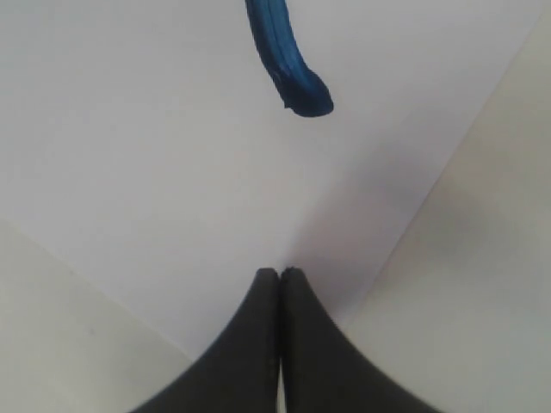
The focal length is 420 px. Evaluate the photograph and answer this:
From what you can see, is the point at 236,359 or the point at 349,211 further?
the point at 349,211

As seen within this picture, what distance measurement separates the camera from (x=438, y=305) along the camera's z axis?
5.02 inches

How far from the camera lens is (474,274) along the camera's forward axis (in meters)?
0.129

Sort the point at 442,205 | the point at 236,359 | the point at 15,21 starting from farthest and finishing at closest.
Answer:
1. the point at 15,21
2. the point at 442,205
3. the point at 236,359

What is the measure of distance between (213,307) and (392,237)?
2.34 inches

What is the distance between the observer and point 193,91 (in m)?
0.150

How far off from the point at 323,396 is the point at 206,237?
8.0cm

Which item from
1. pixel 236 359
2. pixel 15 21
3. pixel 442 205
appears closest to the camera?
pixel 236 359

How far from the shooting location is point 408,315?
12.7 cm

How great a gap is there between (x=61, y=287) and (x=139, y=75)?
0.076 metres

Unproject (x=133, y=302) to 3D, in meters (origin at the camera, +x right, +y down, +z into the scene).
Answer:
(-0.043, 0.036, 0.132)

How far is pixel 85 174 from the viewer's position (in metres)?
0.143

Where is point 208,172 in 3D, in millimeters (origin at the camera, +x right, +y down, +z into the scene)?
(-22, -5, 142)

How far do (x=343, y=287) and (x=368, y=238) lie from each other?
0.057 feet

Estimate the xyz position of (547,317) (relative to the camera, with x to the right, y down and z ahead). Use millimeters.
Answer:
(80, 38, 125)

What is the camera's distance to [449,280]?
0.129 m

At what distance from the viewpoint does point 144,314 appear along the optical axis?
0.429 feet

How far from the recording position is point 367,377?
0.226ft

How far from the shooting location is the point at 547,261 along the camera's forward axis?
5.10 inches

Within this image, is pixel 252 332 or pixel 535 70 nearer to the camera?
pixel 252 332

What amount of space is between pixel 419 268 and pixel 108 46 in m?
0.133

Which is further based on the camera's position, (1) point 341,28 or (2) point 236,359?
(1) point 341,28
